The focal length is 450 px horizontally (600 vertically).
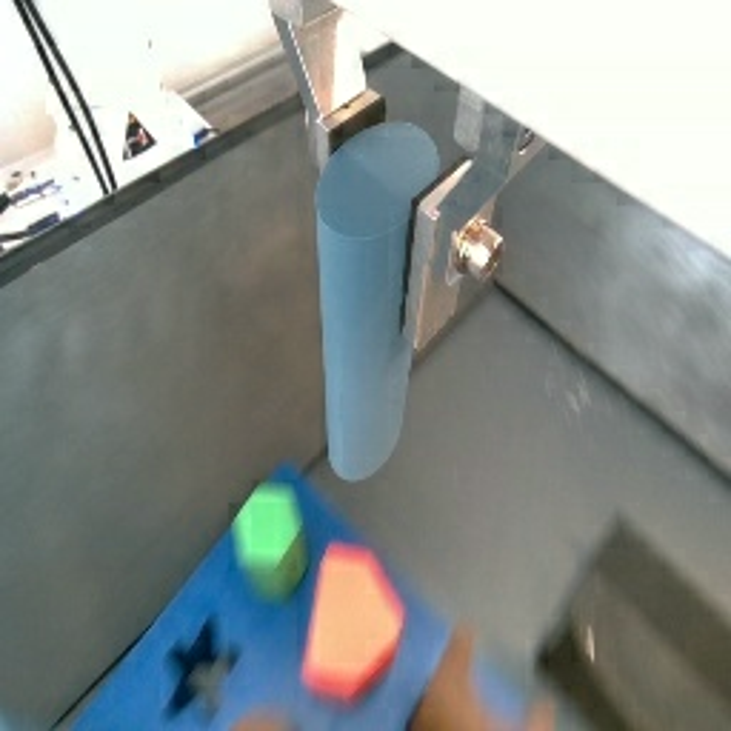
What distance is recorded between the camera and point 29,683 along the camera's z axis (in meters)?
0.299

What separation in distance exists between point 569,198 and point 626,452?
20.4cm

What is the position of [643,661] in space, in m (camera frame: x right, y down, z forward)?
(0.212, 0.162, 0.326)

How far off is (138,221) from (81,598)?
0.678ft

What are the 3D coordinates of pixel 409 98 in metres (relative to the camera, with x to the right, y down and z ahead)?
(0.056, -0.214, 0.469)

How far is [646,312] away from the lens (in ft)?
1.421

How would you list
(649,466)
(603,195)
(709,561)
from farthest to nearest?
1. (603,195)
2. (649,466)
3. (709,561)

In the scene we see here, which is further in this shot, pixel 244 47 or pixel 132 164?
pixel 244 47

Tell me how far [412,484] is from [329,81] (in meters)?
0.310

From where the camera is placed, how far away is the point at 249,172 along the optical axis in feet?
1.209

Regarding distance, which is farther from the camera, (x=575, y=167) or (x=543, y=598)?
(x=575, y=167)

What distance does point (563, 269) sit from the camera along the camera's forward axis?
18.79 inches

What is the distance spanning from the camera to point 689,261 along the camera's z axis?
16.19 inches

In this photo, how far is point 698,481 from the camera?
1.320ft

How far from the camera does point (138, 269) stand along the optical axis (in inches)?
12.88

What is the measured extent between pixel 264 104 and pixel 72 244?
500 millimetres

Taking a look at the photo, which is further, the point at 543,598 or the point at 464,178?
the point at 543,598

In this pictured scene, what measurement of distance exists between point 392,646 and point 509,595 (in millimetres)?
149

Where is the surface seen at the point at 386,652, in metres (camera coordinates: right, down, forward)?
(0.017, 0.118, 0.247)

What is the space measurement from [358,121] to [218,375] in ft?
0.834

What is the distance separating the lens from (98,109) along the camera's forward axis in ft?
1.414

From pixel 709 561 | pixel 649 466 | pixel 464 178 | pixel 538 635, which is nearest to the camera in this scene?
pixel 464 178

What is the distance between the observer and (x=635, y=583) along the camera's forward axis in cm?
34.1
